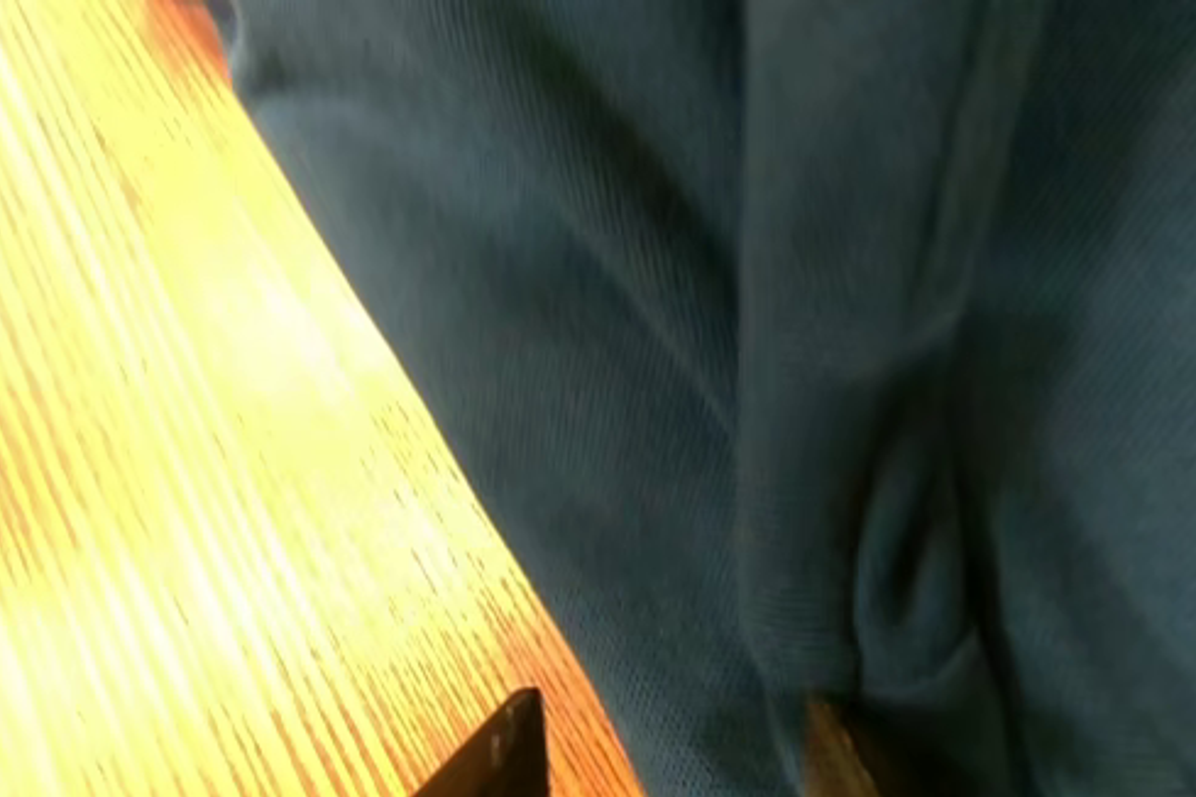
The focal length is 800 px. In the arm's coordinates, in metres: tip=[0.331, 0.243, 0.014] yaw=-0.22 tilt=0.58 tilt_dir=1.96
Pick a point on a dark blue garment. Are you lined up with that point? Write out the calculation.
Dark blue garment: at (928, 316)
Going straight down, the gripper lands at: (738, 689)
Offset right in the image: about 0.027 m
Offset up in the image: about 0.049 m
Image right, in the arm's axes = (cos(yaw), sin(yaw)) = (cos(-0.22), sin(-0.22)) = (0.976, -0.218)
Image up, in the arm's axes = (-sin(yaw), cos(yaw)) = (0.218, 0.976)
Move = offset right * image right + offset up * image up = 0.027 * (0.976, -0.218) + 0.049 * (0.218, 0.976) = (0.037, 0.042) m
Goal = tip + move = (0.331, 0.243) + (0.037, 0.042) = (0.368, 0.285) m
Length of the move = sqrt(0.037^2 + 0.042^2) = 0.056 m
Lined up (within 0.02 m)? 0.056 >= 0.02, so no
